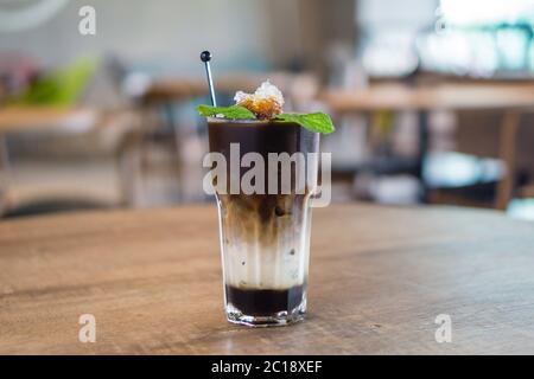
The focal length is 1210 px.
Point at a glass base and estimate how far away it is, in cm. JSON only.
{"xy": [266, 319], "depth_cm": 88.6}
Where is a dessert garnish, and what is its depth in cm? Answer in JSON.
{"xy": [261, 107], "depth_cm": 87.6}
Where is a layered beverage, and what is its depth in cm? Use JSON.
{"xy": [264, 207], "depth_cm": 88.2}
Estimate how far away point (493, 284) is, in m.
0.983
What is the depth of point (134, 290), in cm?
97.7
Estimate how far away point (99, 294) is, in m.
0.968
